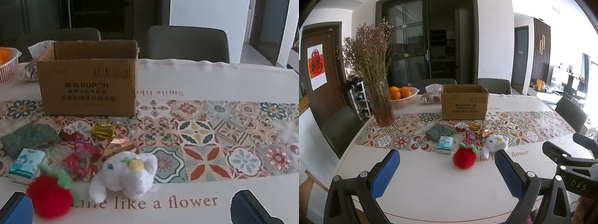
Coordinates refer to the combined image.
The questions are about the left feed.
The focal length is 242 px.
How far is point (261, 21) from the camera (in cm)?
330.8
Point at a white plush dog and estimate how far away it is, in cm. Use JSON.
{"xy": [126, 177], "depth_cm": 37.8}
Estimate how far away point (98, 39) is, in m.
0.886
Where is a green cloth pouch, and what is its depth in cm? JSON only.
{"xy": [29, 141], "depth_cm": 47.8}
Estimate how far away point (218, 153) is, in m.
0.493
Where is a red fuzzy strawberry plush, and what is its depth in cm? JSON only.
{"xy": [50, 200], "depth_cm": 34.6}
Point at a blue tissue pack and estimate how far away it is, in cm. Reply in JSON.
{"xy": [27, 163], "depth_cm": 42.9}
